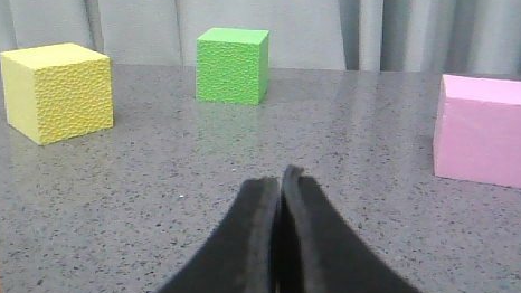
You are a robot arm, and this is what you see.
With col = 1 - int(2 * x / width), which index would the yellow cube at <57, 85> get, column 0 or column 1?
(A) column 1
(B) column 0
(A) column 1
On which side should I place a label so it stays clear of the yellow cube at <57, 85>, right or left?
(A) right
(B) left
(A) right
